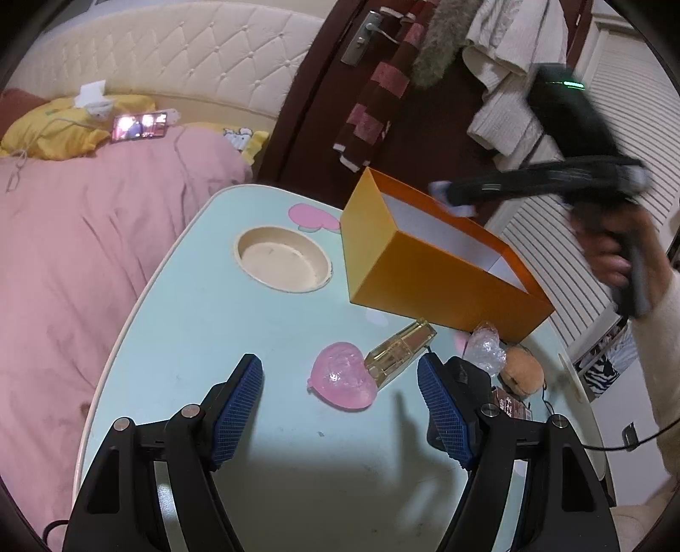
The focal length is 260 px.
How much distance separates the camera from the round cream dish at 283,259 in millimeters?

214 millimetres

Given the brown fuzzy ball at 521,370 and the small gold bottle at 400,352, return the one farther from the camera.

the brown fuzzy ball

Tell me the distance from the camera to the orange box at 429,272. (Unit: millimeters)

174 millimetres

Estimate the real-world distance between the pink heart at 343,375 and the small gold bottle at 400,352. (Unit: millimeters)

44 millimetres

Does the dark wooden door at 331,85 appear closer to the camera than the pale green table at 204,339 in this picture? Answer yes or no.

no

Camera-wise, the point at 352,263 or the pink heart at 343,375, which is closer?

the pink heart at 343,375

How far is the point at 418,180 beyond the point at 182,309 as seen from the camera in millimeters?

625 millimetres

Looking at this photo, what's the depth of the point at 367,80 in millimeters?

547 millimetres

